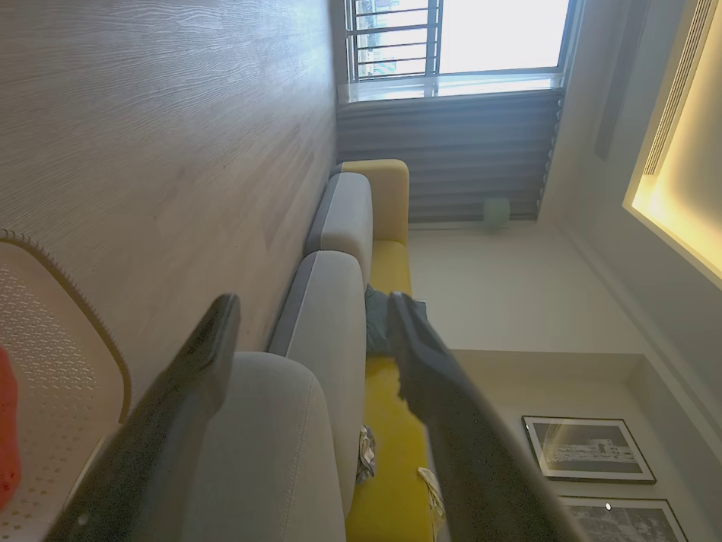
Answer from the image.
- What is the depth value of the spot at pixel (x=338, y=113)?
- Around 334 centimeters
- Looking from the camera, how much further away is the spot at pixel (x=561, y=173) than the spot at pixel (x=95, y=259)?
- Around 301 centimeters
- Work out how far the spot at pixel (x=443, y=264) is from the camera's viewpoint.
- Around 333 centimeters
